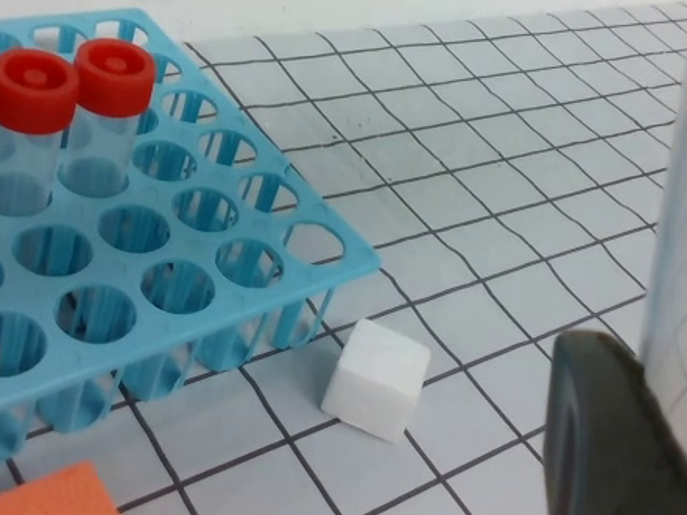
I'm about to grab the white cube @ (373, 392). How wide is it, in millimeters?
Something like 34 millimeters.
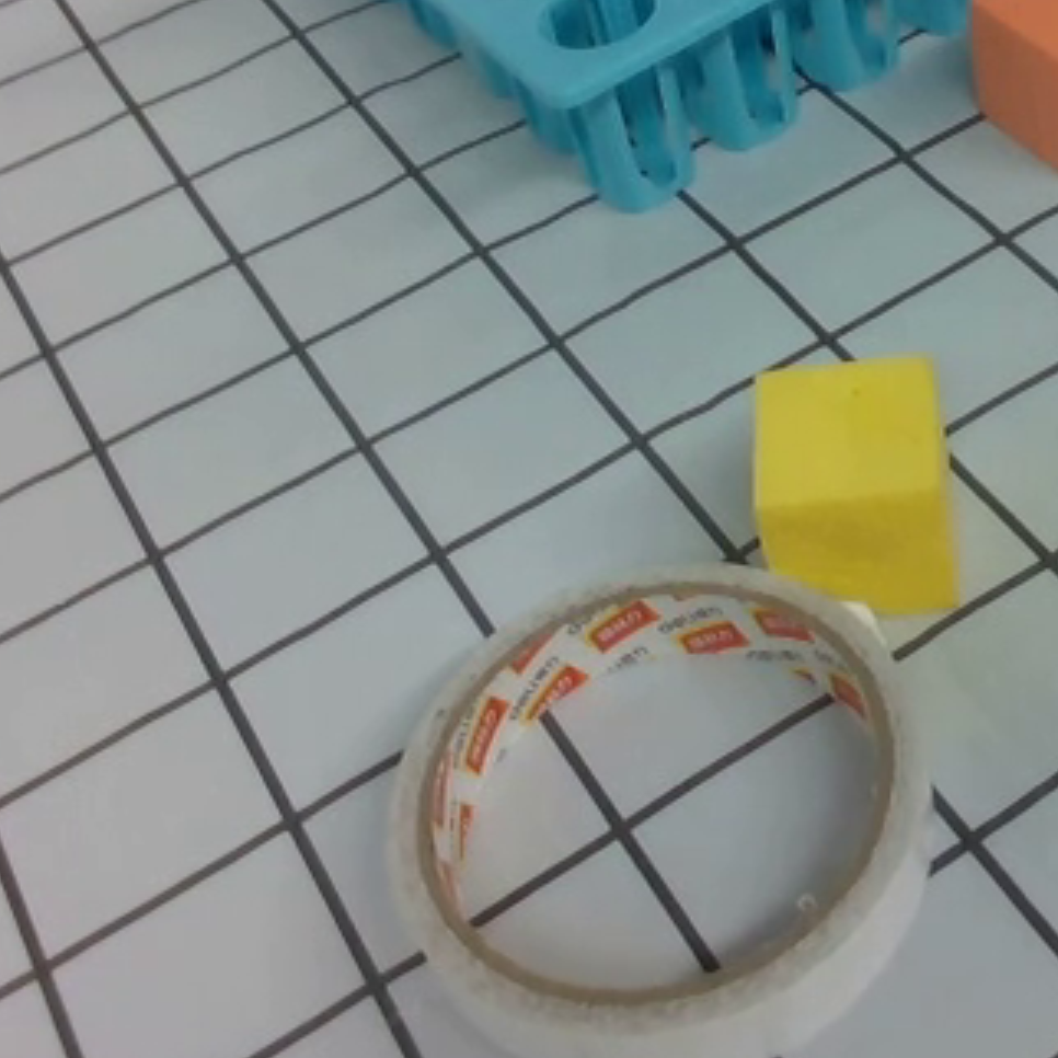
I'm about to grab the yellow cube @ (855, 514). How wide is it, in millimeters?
Something like 34 millimeters.
